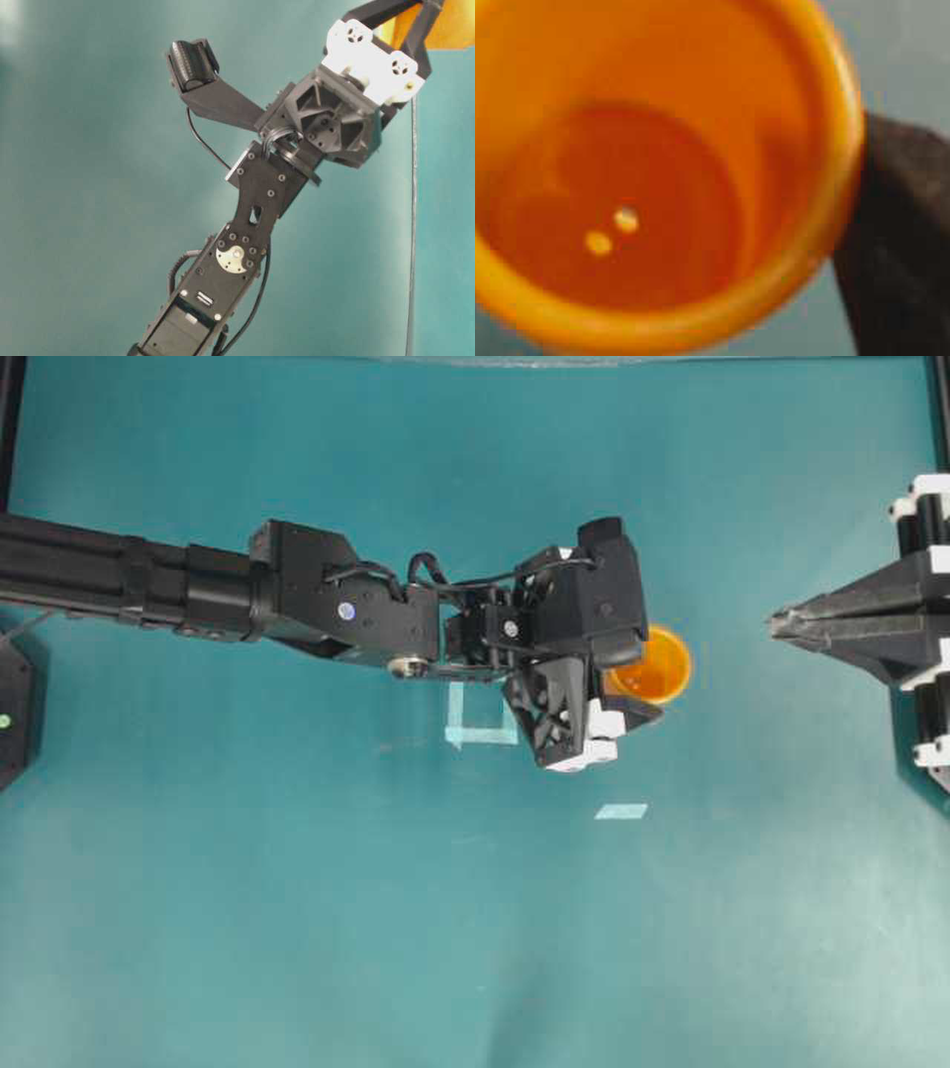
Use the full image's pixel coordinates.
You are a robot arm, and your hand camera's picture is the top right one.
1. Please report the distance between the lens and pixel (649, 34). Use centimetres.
about 14.8 cm
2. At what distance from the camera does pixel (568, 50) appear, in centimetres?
about 14.8 cm
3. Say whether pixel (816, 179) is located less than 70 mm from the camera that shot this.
no
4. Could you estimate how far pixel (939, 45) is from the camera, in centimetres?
about 28.0 cm
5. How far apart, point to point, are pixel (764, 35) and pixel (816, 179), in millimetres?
about 23 mm
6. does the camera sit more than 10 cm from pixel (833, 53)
yes
